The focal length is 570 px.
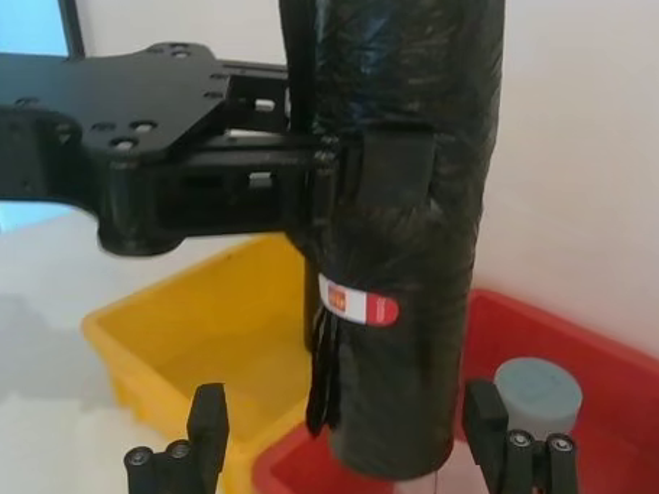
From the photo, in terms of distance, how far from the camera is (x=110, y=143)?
0.398 feet

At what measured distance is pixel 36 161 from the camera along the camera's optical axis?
0.456 feet

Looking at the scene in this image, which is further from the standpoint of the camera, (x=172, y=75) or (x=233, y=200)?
(x=172, y=75)

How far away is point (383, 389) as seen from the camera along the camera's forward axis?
0.186 metres

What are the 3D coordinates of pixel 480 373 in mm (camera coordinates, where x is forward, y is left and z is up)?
(473, -126, -106)

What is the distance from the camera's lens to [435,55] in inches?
5.56

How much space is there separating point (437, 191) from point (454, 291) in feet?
0.117

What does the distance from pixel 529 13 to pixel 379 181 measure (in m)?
0.298

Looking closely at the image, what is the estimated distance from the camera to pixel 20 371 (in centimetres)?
44.9

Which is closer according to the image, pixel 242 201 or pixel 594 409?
pixel 242 201

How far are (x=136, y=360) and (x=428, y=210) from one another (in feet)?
0.918

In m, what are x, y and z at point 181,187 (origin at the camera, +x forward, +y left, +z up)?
(0.128, 0.033, 0.013)

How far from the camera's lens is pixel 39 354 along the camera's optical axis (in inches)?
18.32

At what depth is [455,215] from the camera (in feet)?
0.537

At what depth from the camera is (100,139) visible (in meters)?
0.121

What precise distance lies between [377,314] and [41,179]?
0.100m

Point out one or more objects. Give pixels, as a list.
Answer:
- red-and-white label band (362, 304)

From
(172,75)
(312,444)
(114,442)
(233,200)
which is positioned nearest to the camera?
(233,200)
